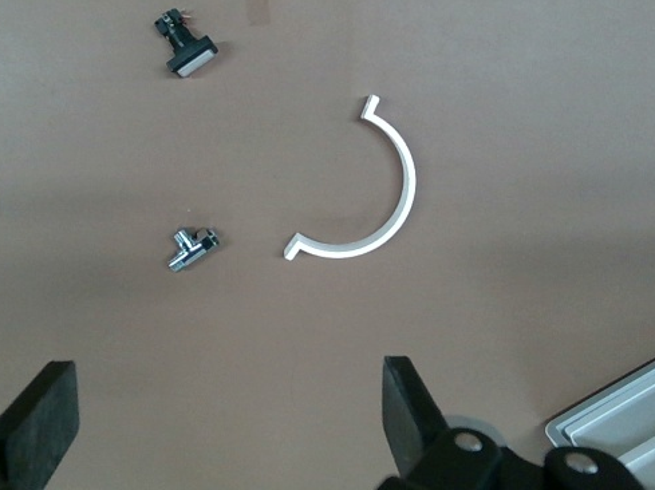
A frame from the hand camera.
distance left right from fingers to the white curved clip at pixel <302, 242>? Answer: right 49 mm
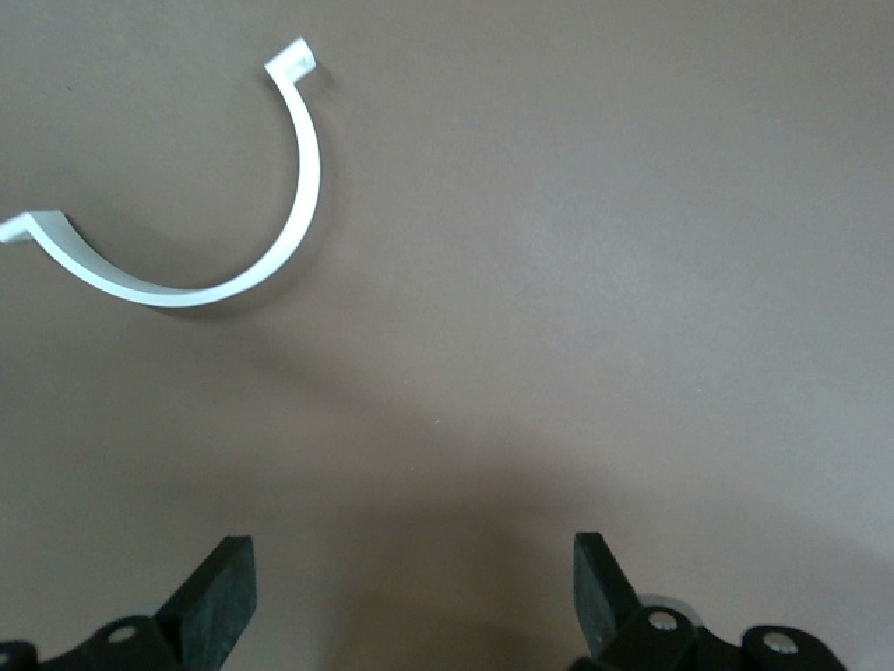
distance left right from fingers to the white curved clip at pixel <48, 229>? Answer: left 208 mm
